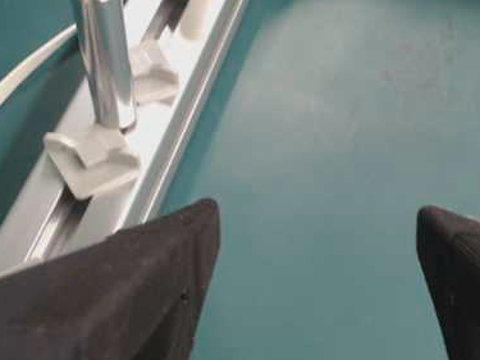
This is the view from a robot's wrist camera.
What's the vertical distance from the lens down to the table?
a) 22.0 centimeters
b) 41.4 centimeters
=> a
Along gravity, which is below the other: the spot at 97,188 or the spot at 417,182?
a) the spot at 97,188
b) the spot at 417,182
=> b
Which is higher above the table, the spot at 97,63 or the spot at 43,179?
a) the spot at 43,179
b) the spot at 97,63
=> b
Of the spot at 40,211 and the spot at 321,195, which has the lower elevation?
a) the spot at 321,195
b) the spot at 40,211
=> a
